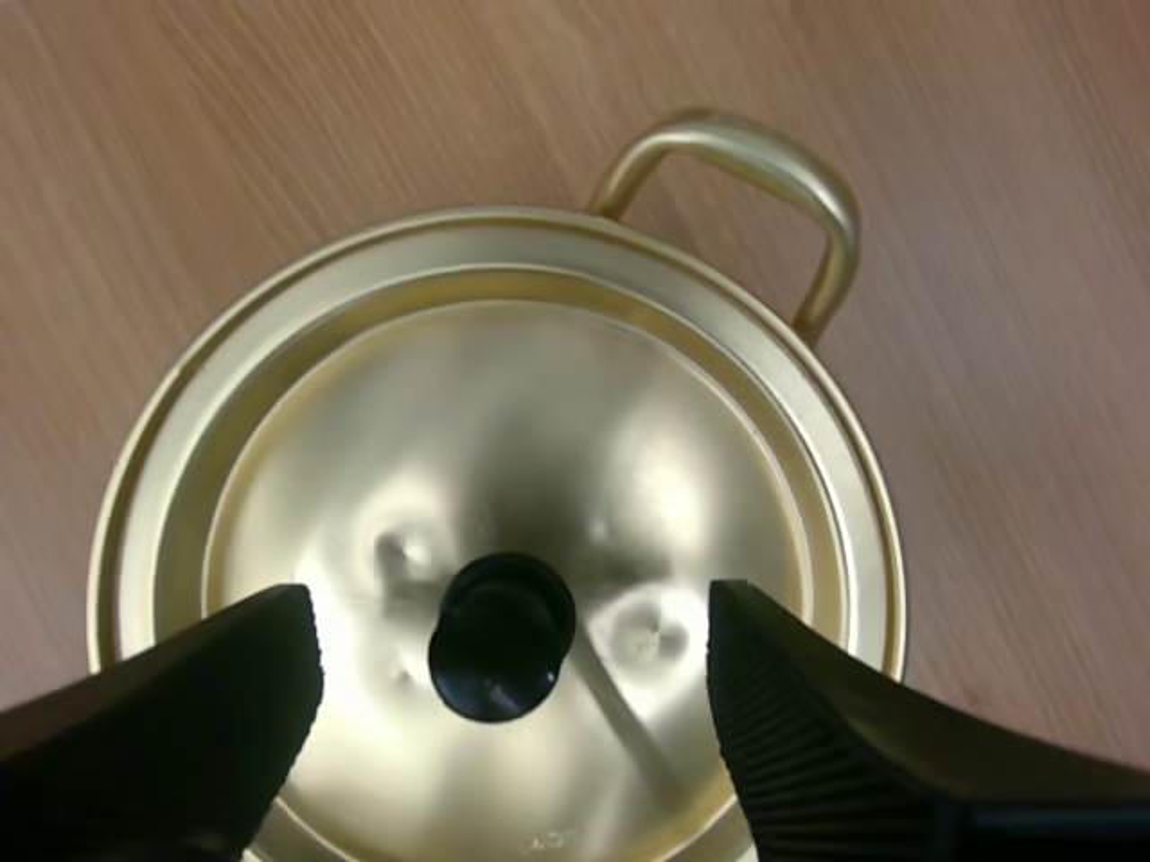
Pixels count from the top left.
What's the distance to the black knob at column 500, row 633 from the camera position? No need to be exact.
The depth is 12 cm.

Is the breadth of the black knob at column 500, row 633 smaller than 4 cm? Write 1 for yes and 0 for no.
1

